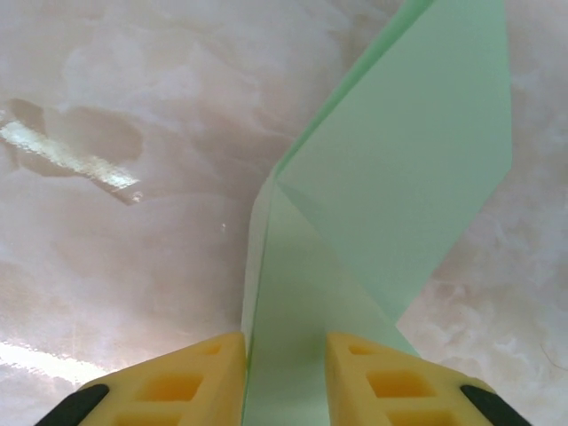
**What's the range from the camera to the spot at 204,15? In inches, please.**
The spot at 204,15 sits about 5in away.

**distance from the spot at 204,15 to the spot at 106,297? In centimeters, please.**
Straight line: 10cm.

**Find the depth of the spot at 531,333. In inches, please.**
I'd say 7in.

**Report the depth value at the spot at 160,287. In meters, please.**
0.12m or so.

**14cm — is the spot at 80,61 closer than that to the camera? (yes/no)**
Yes.

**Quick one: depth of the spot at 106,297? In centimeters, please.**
Somewhere near 12cm.

